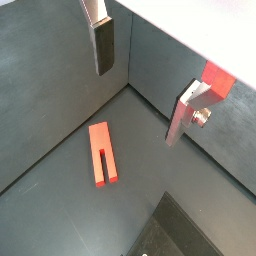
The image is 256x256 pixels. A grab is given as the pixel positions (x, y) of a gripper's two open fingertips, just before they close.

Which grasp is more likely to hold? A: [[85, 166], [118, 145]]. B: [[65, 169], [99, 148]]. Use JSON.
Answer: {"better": "A", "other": "finger_hits_object"}

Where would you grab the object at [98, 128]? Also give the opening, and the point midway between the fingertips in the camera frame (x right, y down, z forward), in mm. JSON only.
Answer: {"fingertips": [[87, 157], [117, 149]], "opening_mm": 62, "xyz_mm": [-46, 37, 319]}

